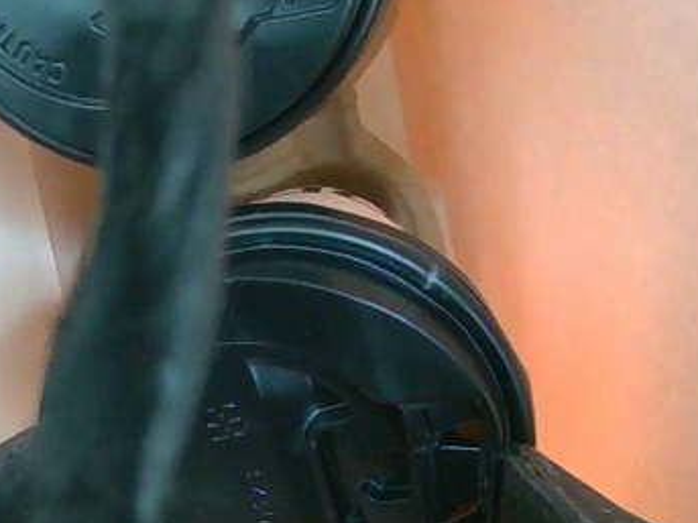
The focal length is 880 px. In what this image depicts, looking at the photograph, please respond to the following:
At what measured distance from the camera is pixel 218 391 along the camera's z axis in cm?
13.8

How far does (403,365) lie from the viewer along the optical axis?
0.439ft

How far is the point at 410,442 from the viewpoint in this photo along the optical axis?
0.136 meters

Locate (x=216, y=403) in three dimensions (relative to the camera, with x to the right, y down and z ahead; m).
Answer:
(-0.021, 0.023, 0.139)

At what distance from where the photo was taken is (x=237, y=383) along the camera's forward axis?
0.137m

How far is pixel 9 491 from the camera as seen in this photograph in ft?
0.384

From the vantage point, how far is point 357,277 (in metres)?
0.135

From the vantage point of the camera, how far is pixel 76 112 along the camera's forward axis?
0.153 m

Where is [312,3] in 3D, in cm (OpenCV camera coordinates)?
(-0.6, -4.1, 14.3)

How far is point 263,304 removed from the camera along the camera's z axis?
0.134 meters

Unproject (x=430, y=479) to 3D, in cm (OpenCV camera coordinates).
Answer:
(1.3, 3.5, 13.6)

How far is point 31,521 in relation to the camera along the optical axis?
125 mm
